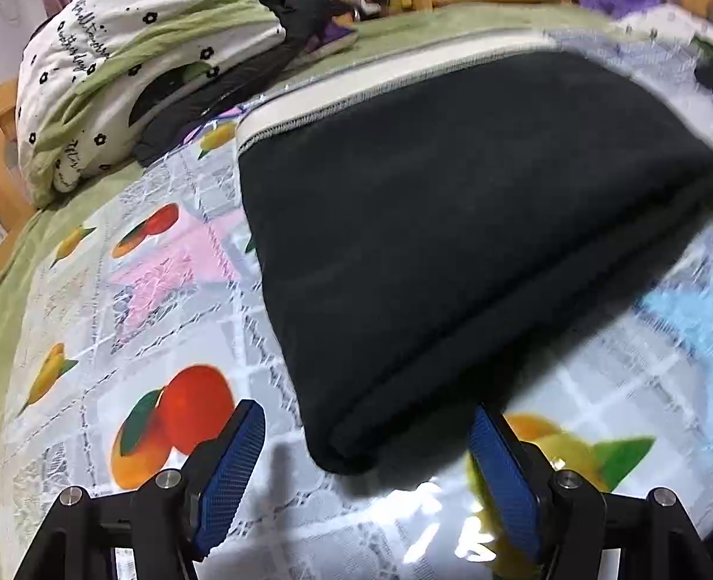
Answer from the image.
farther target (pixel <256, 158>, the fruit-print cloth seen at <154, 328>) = Pixel <256, 158>.
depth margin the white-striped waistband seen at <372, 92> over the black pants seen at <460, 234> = 12.7 centimetres.
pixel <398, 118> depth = 21.6 centimetres.
